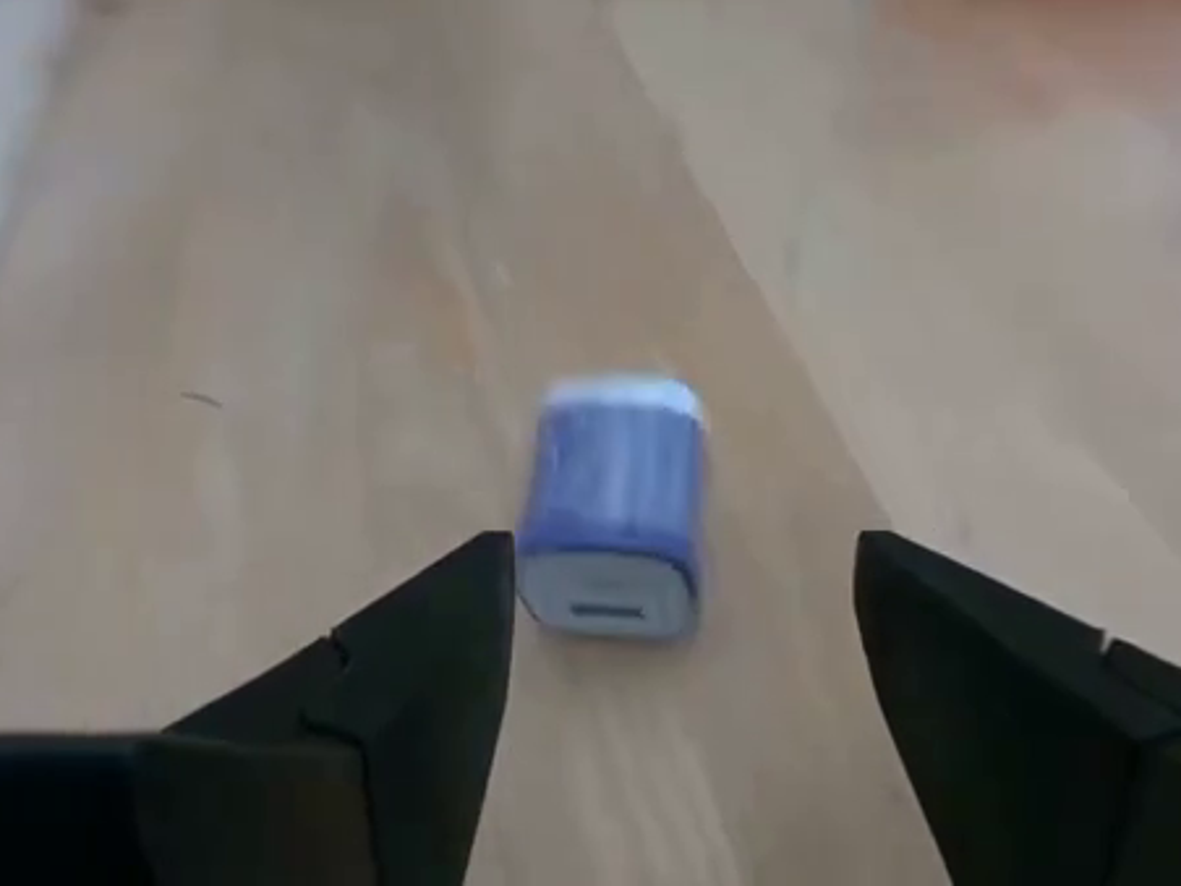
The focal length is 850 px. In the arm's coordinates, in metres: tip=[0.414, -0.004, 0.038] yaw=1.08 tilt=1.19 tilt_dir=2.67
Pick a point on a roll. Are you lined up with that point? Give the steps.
Roll: at (612, 544)
Spot straight below the gripper: (682, 714)
Error right in the image ≈ -0.010 m
Error up in the image ≈ 0.010 m
Image right, in the arm's axes = (cos(yaw), sin(yaw)) = (cos(1.08), sin(1.08)) = (0.471, 0.882)
Image up, in the arm's axes = (-sin(yaw), cos(yaw)) = (-0.882, 0.471)
Move = error right × image right + error up × image up = -0.010 × (0.471, 0.882) + 0.010 × (-0.882, 0.471) = (-0.014, -0.004) m
New position = tip + move = (0.414, -0.004) + (-0.014, -0.004) = (0.400, -0.008) m
Distance to move = √((-0.014)² + (-0.004)²) = 0.015 m
Lined up (within 0.02 m)? 0.015 < 0.02, so yes
